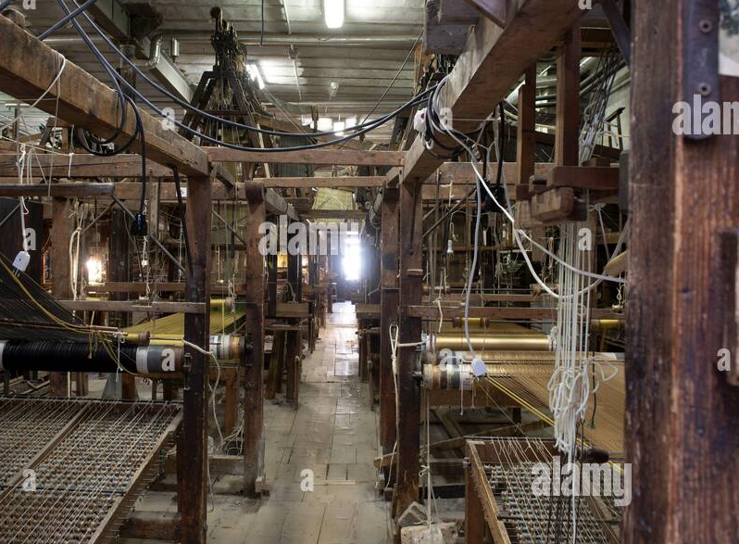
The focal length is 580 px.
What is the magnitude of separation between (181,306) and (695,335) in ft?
10.6

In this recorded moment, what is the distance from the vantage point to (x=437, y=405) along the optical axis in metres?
5.41

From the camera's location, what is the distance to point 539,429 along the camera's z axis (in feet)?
23.1

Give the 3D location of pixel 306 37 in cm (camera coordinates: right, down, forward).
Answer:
(-81, -291, 724)

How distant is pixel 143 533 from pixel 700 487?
4119 millimetres

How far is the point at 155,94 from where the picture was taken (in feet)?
30.4

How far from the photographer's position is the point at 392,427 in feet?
17.2

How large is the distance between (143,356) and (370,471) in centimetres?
297

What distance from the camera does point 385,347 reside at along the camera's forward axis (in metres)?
5.06

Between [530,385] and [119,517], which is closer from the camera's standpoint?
[119,517]

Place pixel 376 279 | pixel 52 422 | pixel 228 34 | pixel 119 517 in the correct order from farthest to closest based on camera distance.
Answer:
pixel 376 279, pixel 228 34, pixel 52 422, pixel 119 517

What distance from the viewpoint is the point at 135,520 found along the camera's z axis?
4.10m

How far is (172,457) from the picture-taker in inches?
226

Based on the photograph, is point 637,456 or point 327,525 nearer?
point 637,456

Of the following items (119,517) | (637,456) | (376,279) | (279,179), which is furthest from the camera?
(376,279)

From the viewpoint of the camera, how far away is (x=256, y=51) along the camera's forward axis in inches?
307

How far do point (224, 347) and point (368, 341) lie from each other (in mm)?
4664

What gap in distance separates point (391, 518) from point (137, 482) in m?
2.19

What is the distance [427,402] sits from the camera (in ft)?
15.3

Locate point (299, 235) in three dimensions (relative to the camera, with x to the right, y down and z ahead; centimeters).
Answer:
(-88, -44, 708)

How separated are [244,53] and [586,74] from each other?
4.08m

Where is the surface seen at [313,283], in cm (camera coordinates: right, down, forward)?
(-153, 30, 1527)

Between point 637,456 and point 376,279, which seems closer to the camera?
point 637,456
